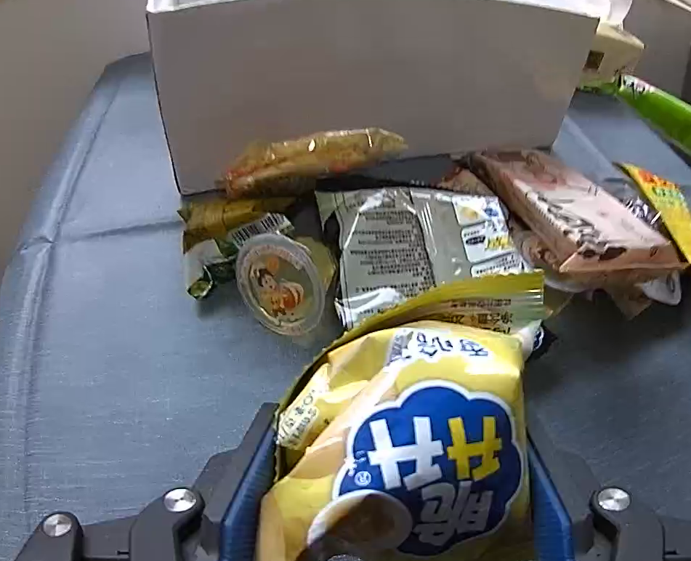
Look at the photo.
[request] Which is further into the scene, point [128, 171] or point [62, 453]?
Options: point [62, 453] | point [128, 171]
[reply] point [128, 171]
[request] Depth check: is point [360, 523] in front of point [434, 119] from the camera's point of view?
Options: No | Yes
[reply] Yes
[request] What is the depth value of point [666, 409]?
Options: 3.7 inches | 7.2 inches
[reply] 7.2 inches
